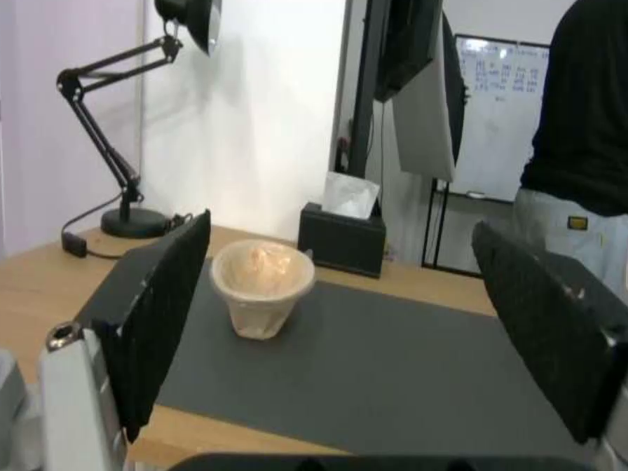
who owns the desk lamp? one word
Unknown
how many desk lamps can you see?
There is one desk lamp.
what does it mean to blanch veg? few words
Boil briefly, then chill in ice water
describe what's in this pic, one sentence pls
A gripper's two dark fingers frame a wooden table with a dark mat, a pale bowl, a tissue box and a desk lamp, with a whiteboard and part of a person in the background.
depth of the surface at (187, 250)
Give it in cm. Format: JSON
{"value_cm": 10.9}
